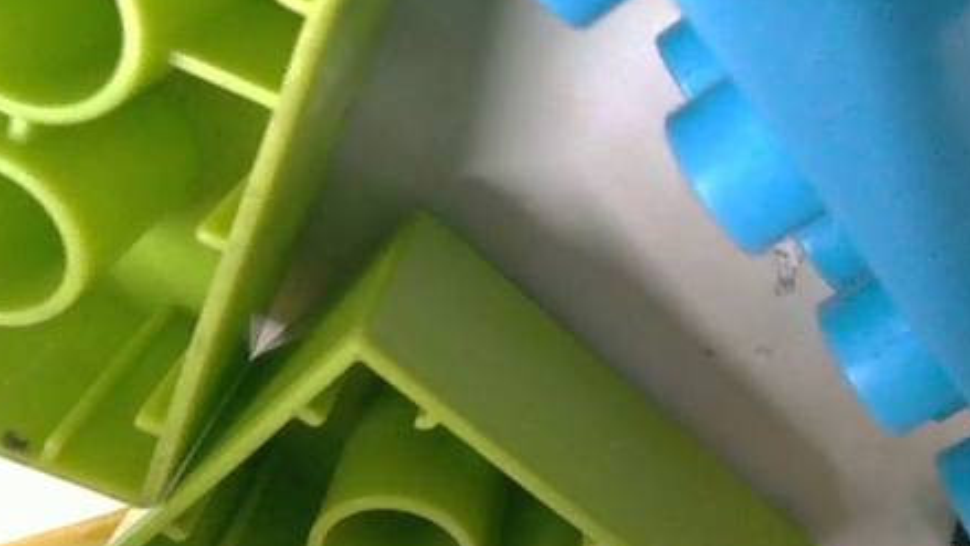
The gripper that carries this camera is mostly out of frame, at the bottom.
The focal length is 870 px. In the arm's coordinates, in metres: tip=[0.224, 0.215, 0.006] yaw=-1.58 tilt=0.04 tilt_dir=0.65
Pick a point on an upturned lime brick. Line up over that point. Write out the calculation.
Upturned lime brick: at (544, 544)
Spot straight below the gripper: (616, 528)
Offset right in the picture ≈ -0.005 m
Offset up in the picture ≈ 0.014 m
Picture right, in the arm's axes = (cos(yaw), sin(yaw)) = (cos(-1.58), sin(-1.58)) = (-0.009, -1.000)
Picture up, in the arm's axes = (-sin(yaw), cos(yaw)) = (1.000, -0.009)
Move = offset right * picture right + offset up * picture up = -0.005 * (-0.009, -1.000) + 0.014 * (1.000, -0.009) = (0.014, 0.005) m
Target = tip + move = (0.224, 0.215) + (0.014, 0.005) = (0.238, 0.220) m
Length of the move = sqrt(0.014^2 + 0.005^2) = 0.015 m
Lined up before the move (within 0.02 m)? 0.015 < 0.02, so yes
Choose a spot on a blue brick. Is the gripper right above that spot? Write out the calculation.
Blue brick: at (966, 105)
Spot straight below the gripper: (616, 528)
Offset right in the picture ≈ 0.016 m
Offset up in the picture ≈ 0.058 m
Picture right, in the arm's axes = (cos(yaw), sin(yaw)) = (cos(-1.58), sin(-1.58)) = (-0.009, -1.000)
Picture up, in the arm's axes = (-sin(yaw), cos(yaw)) = (1.000, -0.009)
Move = offset right * picture right + offset up * picture up = 0.016 * (-0.009, -1.000) + 0.058 * (1.000, -0.009) = (0.058, -0.017) m
Target = tip + move = (0.224, 0.215) + (0.058, -0.017) = (0.282, 0.198) m
Length of the move = sqrt(0.058^2 + (-0.017)^2) = 0.060 m
Lined up (within 0.02 m)? 0.060 >= 0.02, so no
